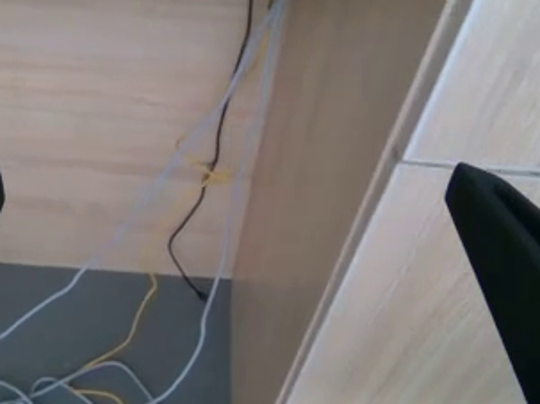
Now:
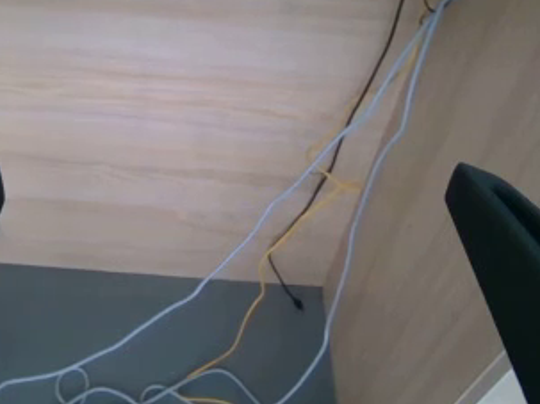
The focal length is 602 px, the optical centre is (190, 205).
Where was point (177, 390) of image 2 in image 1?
[68, 382]
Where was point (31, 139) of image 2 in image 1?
out of view
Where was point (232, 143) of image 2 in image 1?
[113, 133]
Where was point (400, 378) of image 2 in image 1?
[256, 369]
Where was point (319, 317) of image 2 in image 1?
[222, 311]
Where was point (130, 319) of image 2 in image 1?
[32, 311]
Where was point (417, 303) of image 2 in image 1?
[267, 293]
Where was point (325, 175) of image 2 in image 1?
[210, 166]
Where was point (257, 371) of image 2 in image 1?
[153, 363]
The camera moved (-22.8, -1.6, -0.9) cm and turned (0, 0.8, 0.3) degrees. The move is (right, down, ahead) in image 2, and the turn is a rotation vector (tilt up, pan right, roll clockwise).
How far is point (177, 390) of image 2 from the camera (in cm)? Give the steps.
Same point in image 1: (68, 382)
Lens distortion: small
Corrected for the turn = (68, 382) rotated by (0, -0.8, -0.3) degrees = (60, 383)
Parallax in x = 60 - 177 = -117 px
Pixels from centre = 60 - 190 = -130 px
Depth = (focal length × move right - pixels from centre × move ahead) / parallax = (602 × (-22.8) - (-130) × (-0.9)) / (-117) = (-13725.6 - 117) / (-117) = -13842.6 / (-117) = 118.3 cm
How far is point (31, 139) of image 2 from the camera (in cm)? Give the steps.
Same point in image 1: out of view, so can't triangulate
Estimated depth ≈ 108.7 cm
